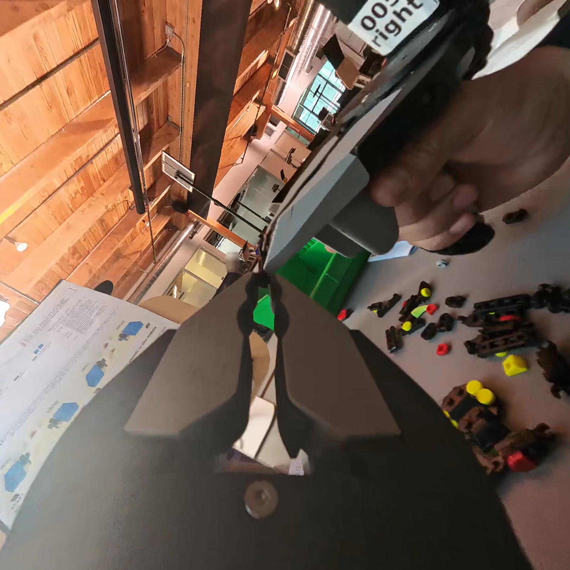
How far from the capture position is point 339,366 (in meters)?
0.081

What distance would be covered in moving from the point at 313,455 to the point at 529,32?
448 millimetres

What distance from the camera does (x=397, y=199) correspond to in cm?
14.4

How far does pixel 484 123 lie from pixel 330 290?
0.262m

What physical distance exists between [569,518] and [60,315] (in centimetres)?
61.2

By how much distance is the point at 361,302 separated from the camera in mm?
365

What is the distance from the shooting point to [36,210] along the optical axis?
11.050ft

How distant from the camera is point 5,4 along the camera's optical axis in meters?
2.053

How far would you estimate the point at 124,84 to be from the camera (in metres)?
3.088

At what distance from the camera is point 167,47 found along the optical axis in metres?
4.132

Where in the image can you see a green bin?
[321,275]

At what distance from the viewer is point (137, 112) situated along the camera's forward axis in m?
4.286

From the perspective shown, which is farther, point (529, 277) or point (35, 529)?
point (529, 277)

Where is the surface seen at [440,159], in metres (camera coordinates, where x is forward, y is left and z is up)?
(0.149, -0.075, 0.060)

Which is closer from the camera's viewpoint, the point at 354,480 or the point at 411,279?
the point at 354,480

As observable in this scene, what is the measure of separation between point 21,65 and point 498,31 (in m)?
3.674

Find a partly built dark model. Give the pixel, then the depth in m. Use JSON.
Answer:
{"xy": [474, 421], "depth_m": 0.144}

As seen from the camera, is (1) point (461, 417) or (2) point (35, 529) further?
(1) point (461, 417)

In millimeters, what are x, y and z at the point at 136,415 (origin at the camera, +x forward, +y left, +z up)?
(63, 36, -32)
